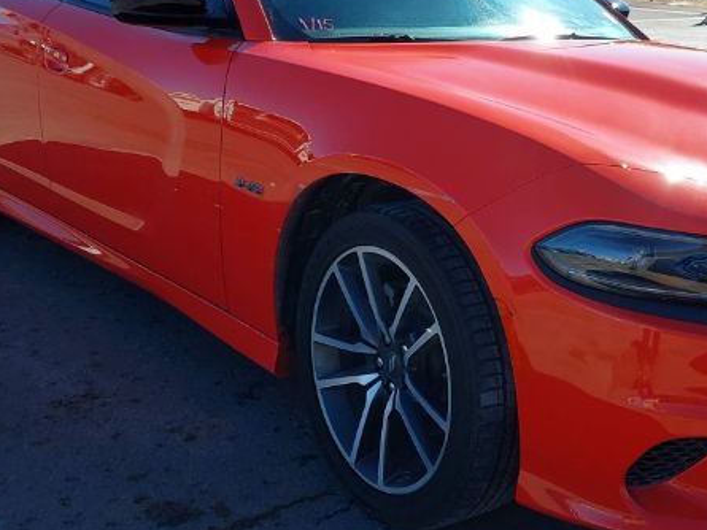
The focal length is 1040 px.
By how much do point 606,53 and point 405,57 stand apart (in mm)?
673

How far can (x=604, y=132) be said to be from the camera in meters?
2.35

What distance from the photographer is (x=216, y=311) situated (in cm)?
331

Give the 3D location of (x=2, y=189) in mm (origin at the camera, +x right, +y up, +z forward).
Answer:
(-1498, 334, 4661)

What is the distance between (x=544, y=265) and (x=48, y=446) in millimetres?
1737

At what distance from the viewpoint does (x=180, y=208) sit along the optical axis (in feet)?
11.0

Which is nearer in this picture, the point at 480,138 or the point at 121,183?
the point at 480,138

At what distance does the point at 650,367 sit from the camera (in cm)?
209

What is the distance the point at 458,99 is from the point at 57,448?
1609mm

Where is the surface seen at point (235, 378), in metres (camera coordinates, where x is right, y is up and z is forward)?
(-0.39, -0.38, 3.67)

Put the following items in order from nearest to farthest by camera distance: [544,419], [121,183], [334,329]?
[544,419], [334,329], [121,183]

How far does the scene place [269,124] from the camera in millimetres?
2926

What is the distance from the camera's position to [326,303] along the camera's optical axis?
9.41 ft

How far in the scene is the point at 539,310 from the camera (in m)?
2.20

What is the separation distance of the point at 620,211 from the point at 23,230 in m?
3.86

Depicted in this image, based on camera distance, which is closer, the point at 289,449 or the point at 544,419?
the point at 544,419

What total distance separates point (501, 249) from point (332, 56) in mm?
986

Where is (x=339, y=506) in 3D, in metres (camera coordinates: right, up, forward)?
(-0.03, -0.65, 2.89)

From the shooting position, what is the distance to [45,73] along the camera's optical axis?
4052 mm

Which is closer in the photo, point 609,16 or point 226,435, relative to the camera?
point 226,435

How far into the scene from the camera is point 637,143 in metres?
2.30

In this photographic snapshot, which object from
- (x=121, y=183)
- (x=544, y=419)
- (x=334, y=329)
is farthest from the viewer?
(x=121, y=183)

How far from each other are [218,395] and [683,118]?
1812mm
